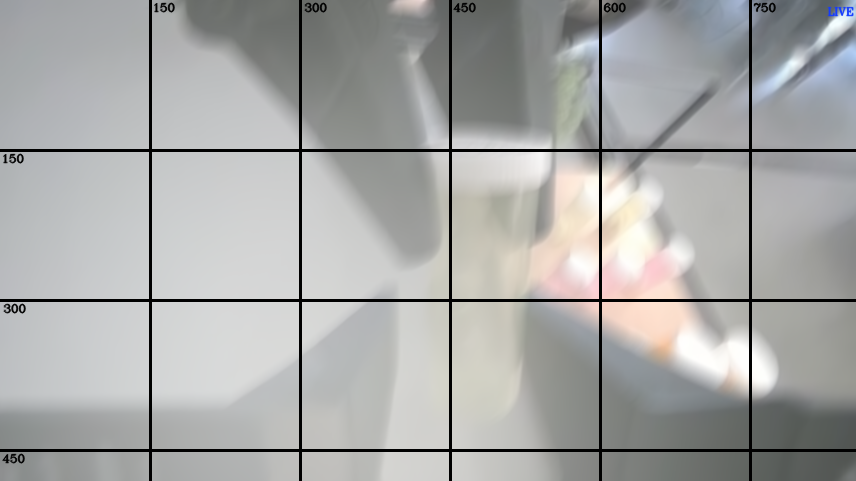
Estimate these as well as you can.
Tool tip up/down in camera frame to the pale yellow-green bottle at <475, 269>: up
